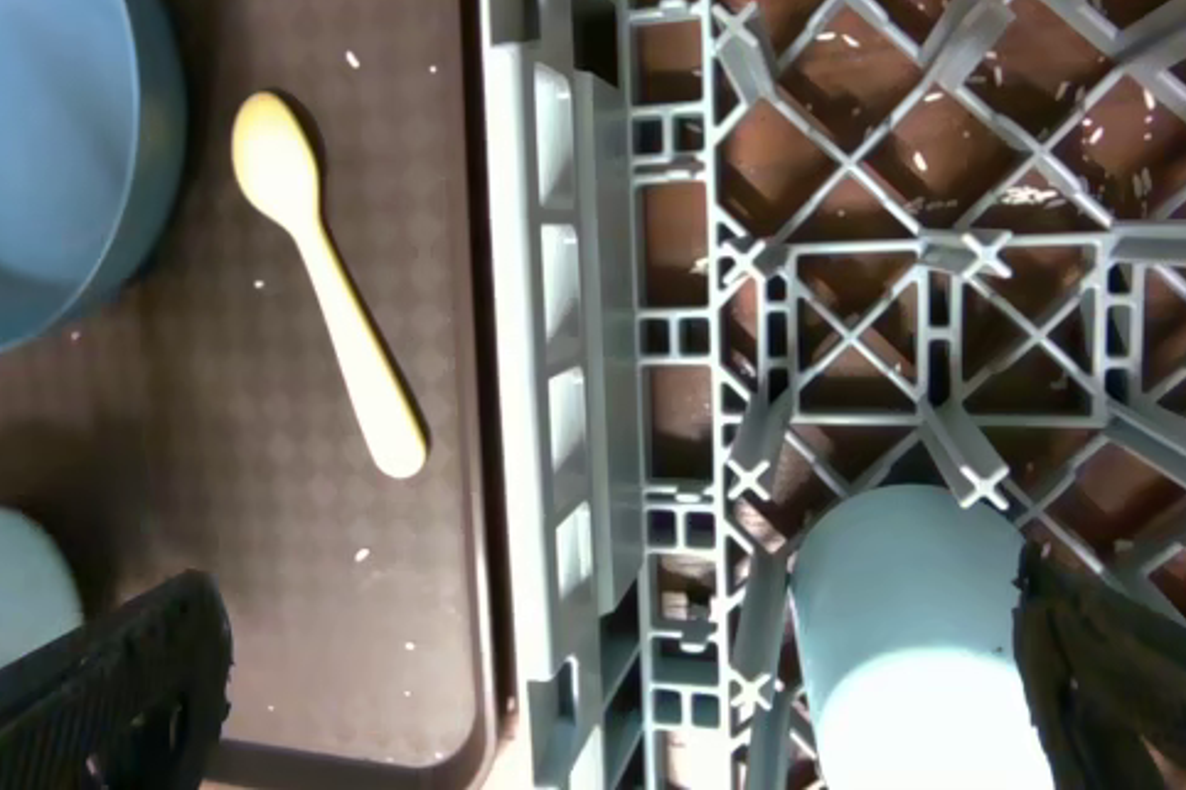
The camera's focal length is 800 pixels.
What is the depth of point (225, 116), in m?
0.318
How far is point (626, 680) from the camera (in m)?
0.283
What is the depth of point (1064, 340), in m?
0.241
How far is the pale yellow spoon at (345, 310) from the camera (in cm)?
31.3
